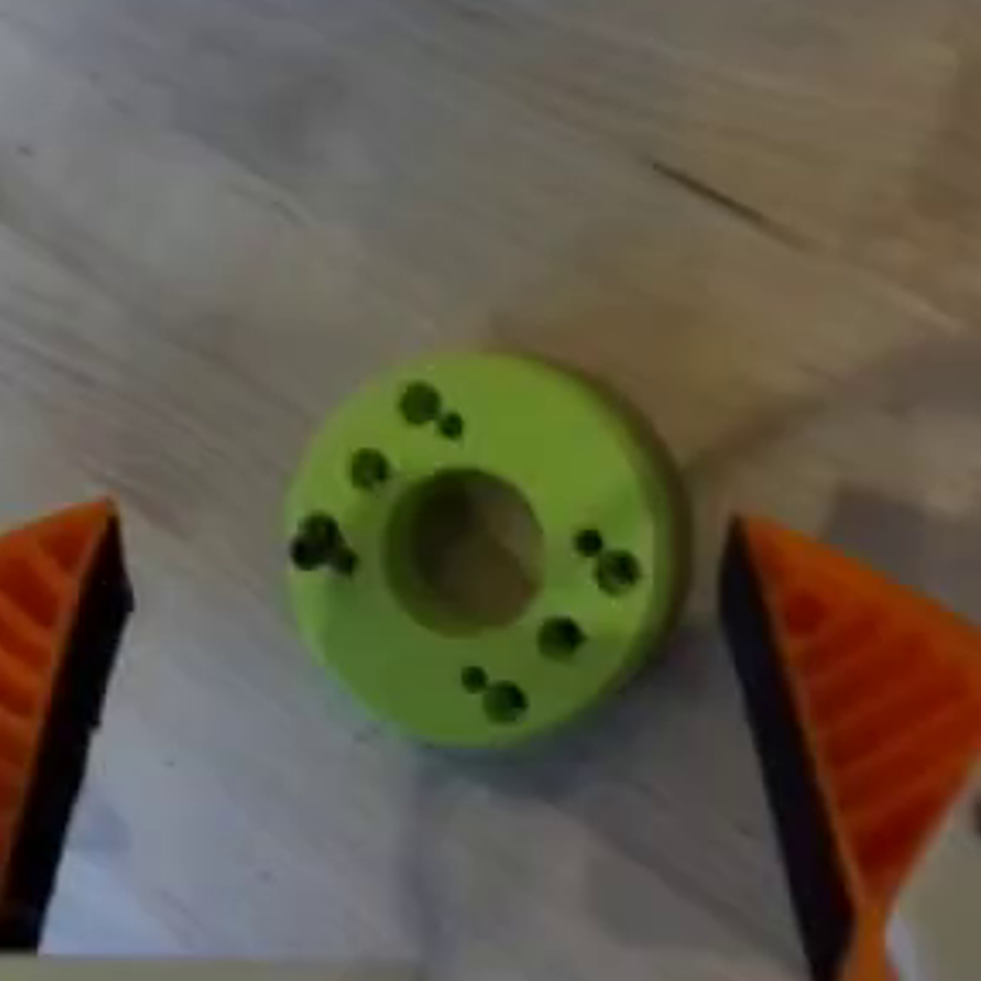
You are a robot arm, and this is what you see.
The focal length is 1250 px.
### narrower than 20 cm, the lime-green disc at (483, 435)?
yes

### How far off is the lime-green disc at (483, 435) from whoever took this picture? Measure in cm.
27.1 cm

